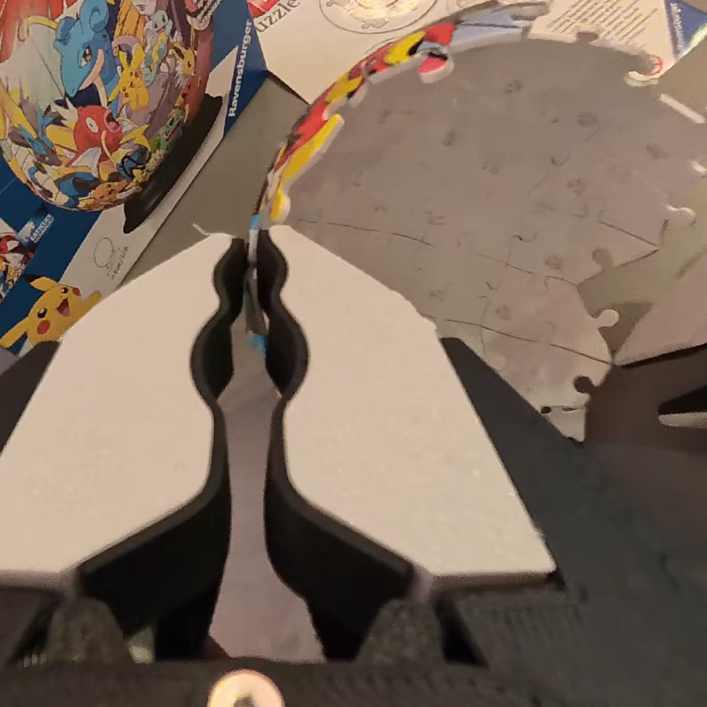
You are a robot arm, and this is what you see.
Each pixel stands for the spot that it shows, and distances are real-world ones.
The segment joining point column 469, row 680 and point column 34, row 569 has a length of 42mm.
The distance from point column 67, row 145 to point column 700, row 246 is 238mm.
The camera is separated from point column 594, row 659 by 64mm.
